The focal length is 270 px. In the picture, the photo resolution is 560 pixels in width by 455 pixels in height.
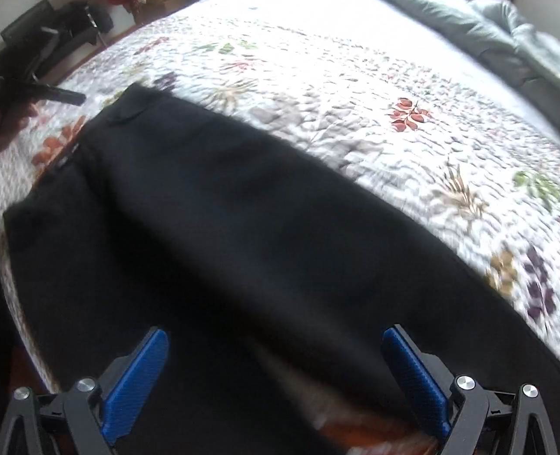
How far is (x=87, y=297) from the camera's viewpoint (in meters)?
0.209

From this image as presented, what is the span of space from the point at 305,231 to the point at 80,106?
53.2 cm

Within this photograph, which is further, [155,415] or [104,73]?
[104,73]

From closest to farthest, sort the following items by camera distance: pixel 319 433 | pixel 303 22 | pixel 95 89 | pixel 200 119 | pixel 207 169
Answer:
pixel 319 433 → pixel 207 169 → pixel 200 119 → pixel 95 89 → pixel 303 22

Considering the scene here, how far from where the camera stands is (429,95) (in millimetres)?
348

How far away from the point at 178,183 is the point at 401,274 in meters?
0.226

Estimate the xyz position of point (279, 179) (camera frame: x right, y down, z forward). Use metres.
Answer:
(-0.001, -0.046, 0.253)

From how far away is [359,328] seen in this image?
183 millimetres

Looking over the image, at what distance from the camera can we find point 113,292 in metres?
0.211

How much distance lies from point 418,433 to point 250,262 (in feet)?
0.666

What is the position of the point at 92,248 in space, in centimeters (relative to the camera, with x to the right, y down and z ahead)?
(-19.7, 1.8, 22.9)

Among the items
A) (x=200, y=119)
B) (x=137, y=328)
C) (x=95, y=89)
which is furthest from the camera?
(x=95, y=89)

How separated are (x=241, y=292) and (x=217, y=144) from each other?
17.4cm

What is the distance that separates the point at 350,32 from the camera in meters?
0.491

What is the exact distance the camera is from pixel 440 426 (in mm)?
52

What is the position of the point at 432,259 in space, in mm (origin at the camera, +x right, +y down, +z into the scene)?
(132, 25, 203)

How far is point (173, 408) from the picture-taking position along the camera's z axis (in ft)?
0.546

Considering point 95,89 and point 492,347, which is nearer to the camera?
point 492,347

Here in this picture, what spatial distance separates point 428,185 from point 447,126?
0.139 m

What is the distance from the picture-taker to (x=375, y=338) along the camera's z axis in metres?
0.178

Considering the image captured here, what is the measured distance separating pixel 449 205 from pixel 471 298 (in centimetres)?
10.2

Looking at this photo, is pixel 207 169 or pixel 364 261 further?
pixel 207 169

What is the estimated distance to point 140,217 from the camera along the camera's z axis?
220mm
